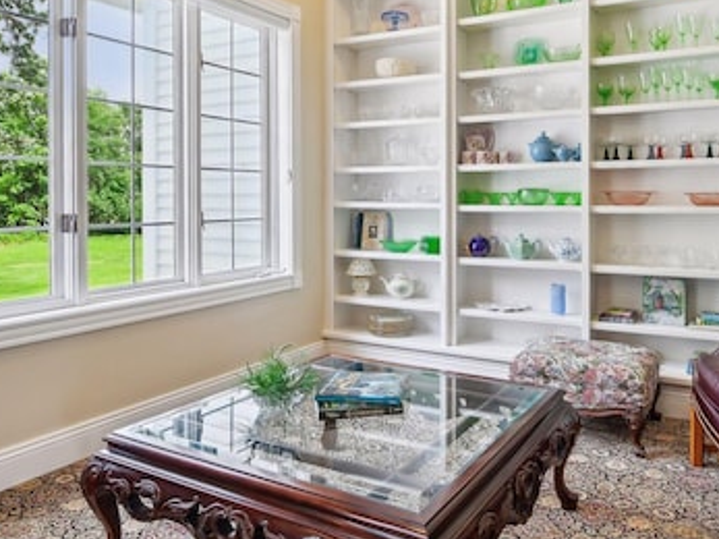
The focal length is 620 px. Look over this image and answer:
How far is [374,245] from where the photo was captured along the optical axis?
14.2 ft

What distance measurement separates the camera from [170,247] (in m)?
3.42

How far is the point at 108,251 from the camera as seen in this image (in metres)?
3.12

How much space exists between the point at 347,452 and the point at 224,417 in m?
0.48

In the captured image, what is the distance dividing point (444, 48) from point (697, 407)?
2.46m

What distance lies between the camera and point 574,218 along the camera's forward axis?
369 centimetres

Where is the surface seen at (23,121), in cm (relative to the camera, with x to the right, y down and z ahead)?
(-139, -63, 275)

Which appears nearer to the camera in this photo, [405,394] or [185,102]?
[405,394]

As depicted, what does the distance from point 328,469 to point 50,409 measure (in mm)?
1695

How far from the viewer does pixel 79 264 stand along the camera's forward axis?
294 cm

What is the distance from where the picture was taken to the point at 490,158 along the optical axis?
3.76 meters

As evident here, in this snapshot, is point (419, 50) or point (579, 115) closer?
point (579, 115)

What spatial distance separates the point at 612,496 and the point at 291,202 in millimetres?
2540

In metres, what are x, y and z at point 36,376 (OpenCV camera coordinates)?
(-1.30, 0.42, 2.77)

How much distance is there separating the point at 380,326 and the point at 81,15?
2.42 metres

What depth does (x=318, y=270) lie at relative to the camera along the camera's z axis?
4.30 meters

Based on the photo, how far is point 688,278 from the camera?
330cm

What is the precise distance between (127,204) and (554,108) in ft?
7.95

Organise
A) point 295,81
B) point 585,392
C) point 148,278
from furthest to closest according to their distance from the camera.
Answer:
point 295,81, point 148,278, point 585,392

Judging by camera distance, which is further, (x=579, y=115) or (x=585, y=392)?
(x=579, y=115)

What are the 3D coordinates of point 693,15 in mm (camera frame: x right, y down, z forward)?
(1860, -1414, 3172)

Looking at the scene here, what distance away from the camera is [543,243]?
3.77 m

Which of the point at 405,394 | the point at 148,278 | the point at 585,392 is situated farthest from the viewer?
the point at 148,278
